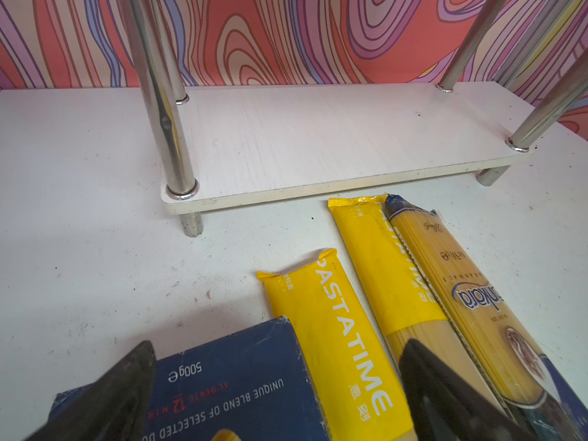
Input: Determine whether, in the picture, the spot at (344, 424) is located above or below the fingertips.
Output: In the picture, the spot at (344, 424) is below the fingertips.
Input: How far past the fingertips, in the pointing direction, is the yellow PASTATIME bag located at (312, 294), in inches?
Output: 4.5 inches or so.
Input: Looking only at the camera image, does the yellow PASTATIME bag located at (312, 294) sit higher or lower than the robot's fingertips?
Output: In the camera image, the yellow PASTATIME bag located at (312, 294) appears higher than the robot's fingertips.
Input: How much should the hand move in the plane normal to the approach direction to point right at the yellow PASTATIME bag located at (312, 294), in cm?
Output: It's 3.6 centimetres right and 7.8 centimetres down in the gripper's frame.
